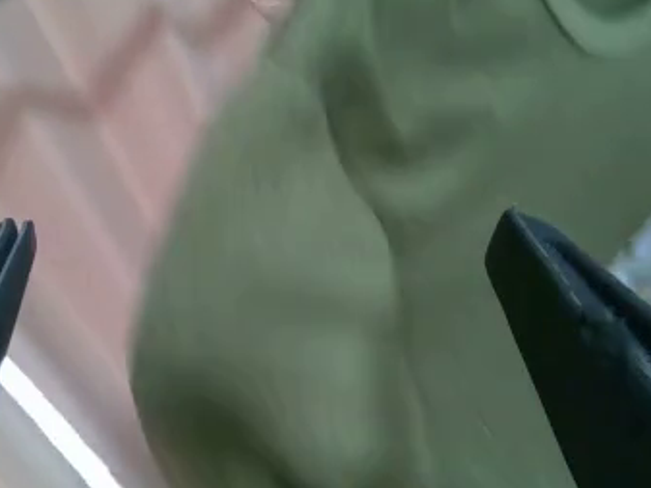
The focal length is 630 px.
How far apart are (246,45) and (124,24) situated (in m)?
0.192

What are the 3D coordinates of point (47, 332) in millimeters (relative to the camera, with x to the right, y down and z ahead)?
(-351, 111, 748)

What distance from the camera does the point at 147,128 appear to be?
2.535 ft

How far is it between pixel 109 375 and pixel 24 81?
40.9 cm

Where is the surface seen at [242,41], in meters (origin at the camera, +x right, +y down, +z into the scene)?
(-0.114, -0.273, 0.847)

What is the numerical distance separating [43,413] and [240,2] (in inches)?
23.55

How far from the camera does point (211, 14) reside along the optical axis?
31.58 inches

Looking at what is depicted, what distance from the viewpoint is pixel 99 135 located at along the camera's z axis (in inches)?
28.62

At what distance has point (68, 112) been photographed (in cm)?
69.0

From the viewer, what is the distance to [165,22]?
74.9cm

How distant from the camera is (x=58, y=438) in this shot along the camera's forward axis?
798mm

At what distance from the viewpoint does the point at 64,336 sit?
2.523ft

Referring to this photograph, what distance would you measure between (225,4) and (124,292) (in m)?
0.400

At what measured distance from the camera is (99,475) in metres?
0.875

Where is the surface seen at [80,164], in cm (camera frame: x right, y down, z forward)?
(-29.2, -9.6, 71.8)

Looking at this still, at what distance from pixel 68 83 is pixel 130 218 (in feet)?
0.618

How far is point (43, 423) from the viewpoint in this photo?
0.775 m
